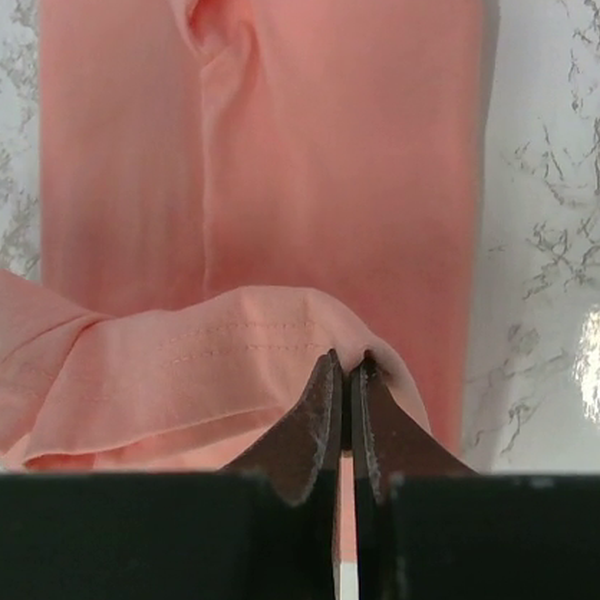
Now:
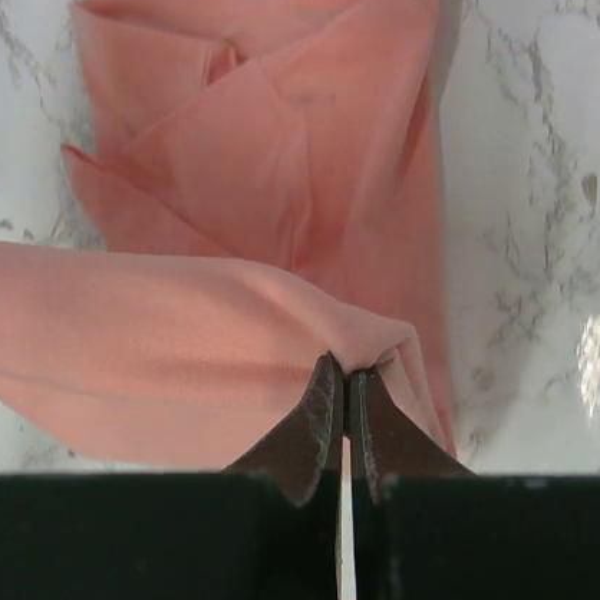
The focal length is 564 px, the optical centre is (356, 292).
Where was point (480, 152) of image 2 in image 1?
[506, 50]
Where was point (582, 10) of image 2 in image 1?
out of view
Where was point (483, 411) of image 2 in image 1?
[524, 380]
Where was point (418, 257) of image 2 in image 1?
[433, 189]
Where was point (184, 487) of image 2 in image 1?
on the gripper
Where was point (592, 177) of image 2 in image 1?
out of view
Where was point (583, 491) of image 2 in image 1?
on the gripper
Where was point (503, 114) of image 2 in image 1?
out of view
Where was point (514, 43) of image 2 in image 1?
out of view
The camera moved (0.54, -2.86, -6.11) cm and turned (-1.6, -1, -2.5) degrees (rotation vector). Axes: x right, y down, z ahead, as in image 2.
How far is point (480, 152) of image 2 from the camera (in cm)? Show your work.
Same point in image 1: (506, 50)
Lens distortion: small
Corrected for the turn = (506, 50) rotated by (1.6, 1, 2.5) degrees = (529, 37)
Disparity in y = 37 - 152 = -115 px
Pixels from centre = 37 - 292 = -255 px
Depth = (focal length * move down - pixels from centre * move ahead) / disparity = (564 * (-2.86) - (-255) * (-6.11)) / (-115) = (-1613.04 - 1558.05) / (-115) = -3171.09 / (-115) = 27.6 cm
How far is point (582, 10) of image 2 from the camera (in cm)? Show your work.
Same point in image 1: out of view, so can't triangulate
Depth by eye: about 25.2 cm
